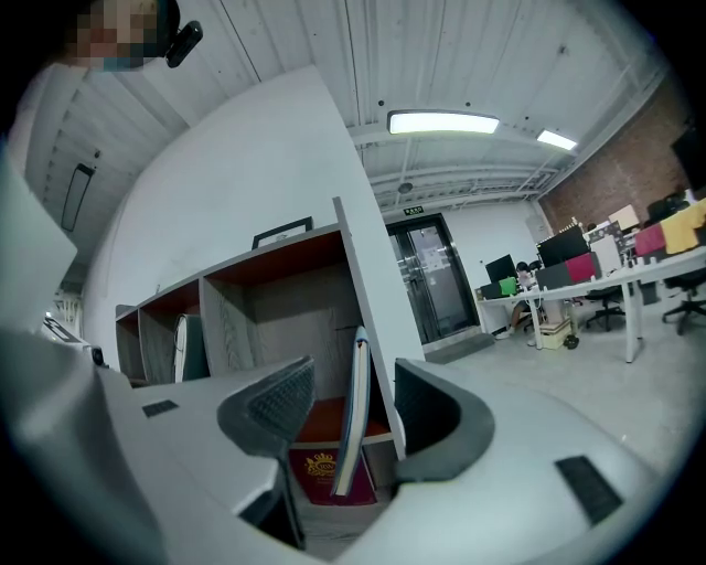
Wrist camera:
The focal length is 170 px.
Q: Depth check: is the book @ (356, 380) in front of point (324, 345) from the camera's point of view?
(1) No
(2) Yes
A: (2)
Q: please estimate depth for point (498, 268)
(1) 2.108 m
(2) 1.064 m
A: (1)
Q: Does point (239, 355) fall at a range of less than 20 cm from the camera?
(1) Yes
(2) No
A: (2)
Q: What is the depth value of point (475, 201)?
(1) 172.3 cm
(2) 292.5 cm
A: (2)
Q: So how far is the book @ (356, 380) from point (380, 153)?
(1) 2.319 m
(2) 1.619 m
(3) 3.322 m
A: (1)
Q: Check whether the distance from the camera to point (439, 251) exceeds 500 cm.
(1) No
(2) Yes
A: (1)
